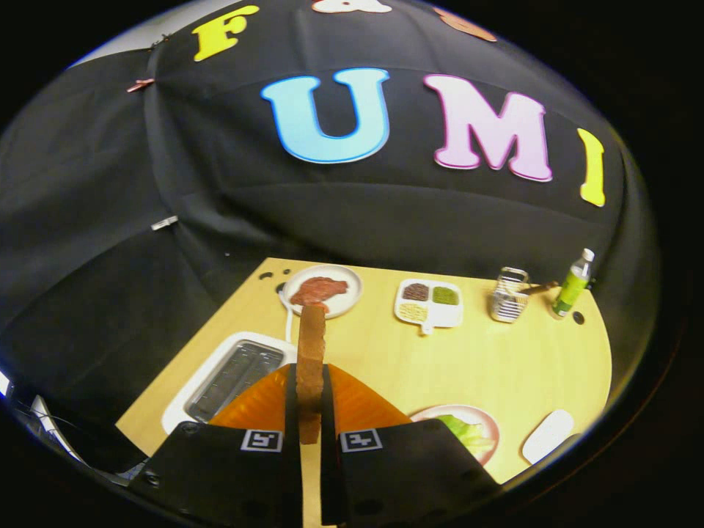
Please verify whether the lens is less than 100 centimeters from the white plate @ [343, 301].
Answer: yes
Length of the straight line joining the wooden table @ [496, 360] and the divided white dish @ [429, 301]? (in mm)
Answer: 225 millimeters
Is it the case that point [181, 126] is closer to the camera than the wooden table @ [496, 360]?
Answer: no
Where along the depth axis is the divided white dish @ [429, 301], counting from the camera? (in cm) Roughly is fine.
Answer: 54 centimeters
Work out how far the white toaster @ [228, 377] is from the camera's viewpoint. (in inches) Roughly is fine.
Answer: 9 inches
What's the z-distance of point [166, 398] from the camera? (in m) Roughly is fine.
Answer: 0.32 meters
